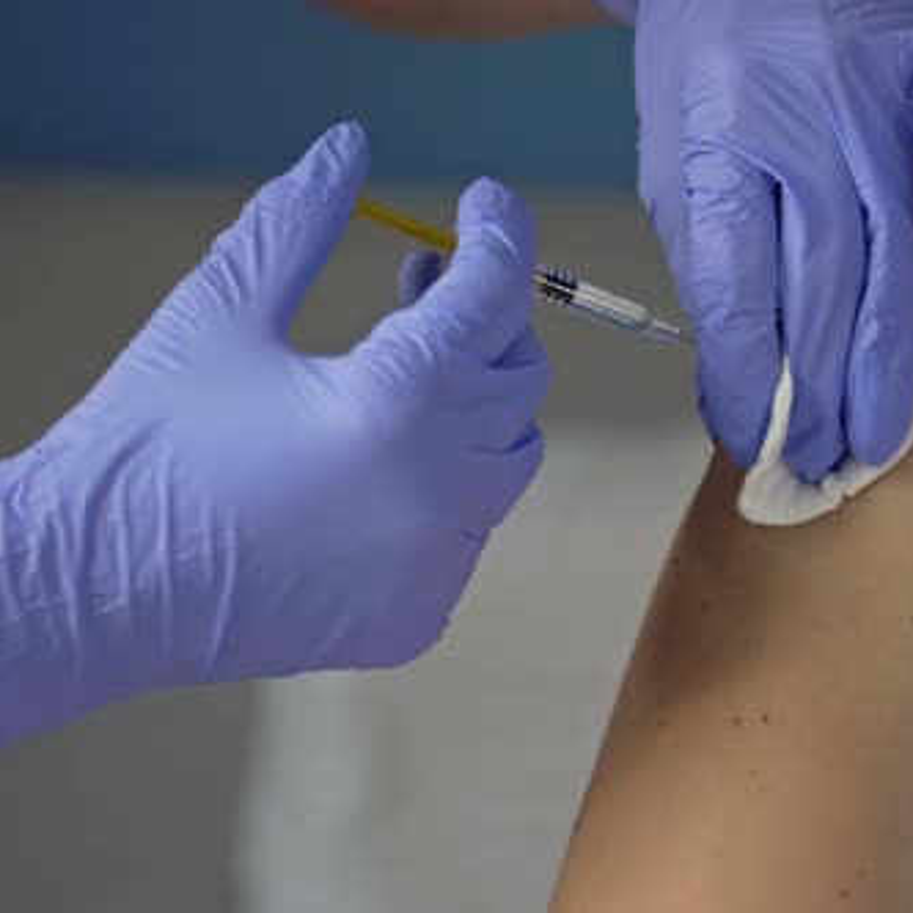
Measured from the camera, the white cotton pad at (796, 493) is 0.75 m away.
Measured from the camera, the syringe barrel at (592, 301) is 0.79 m away.
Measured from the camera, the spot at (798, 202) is 0.74 m away.
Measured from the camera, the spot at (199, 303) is 0.71 m away.
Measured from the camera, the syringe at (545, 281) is 0.79 m away.
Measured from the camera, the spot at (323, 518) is 0.69 m away.
